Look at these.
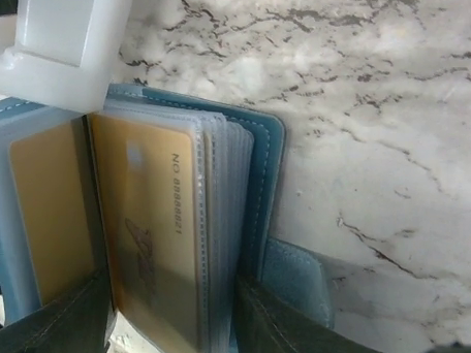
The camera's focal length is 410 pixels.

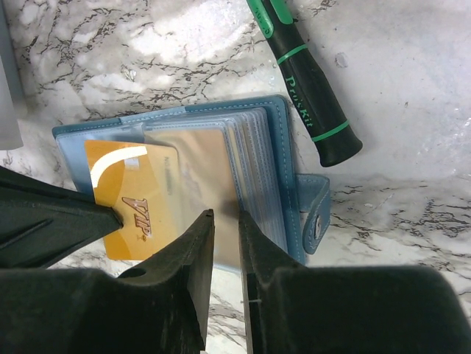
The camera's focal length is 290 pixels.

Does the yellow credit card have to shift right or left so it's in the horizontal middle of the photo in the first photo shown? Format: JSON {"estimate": "right"}
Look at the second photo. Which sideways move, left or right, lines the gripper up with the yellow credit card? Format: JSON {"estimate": "left"}
